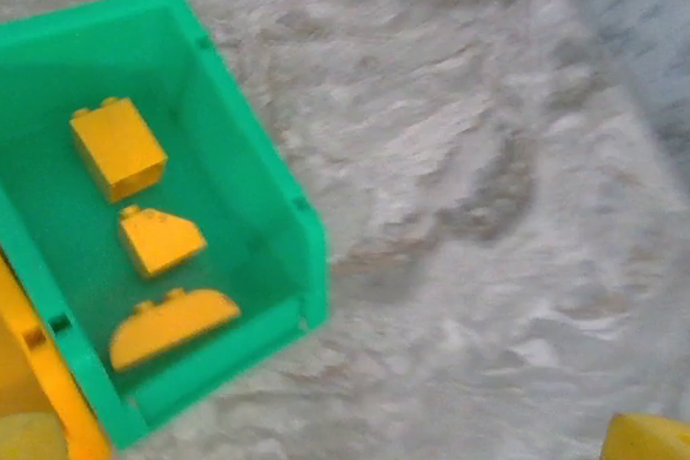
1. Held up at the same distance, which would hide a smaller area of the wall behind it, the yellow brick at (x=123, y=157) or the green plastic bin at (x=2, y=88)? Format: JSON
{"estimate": "the yellow brick"}
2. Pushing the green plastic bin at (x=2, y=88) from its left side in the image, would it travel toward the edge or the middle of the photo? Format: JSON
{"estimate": "the middle"}
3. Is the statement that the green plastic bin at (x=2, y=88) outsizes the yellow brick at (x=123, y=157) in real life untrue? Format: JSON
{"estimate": "no"}
